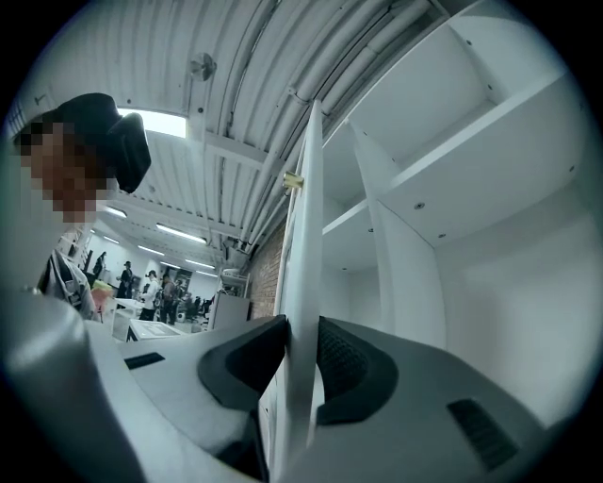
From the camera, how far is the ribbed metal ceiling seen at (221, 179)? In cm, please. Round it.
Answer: 175
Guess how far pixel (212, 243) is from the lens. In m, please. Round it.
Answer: 3.59
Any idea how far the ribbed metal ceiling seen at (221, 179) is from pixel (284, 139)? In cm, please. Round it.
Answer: 132
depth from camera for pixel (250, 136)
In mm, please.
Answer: 1210
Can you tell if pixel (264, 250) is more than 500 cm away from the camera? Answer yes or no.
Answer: no
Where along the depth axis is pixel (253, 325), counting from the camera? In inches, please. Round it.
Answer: 3
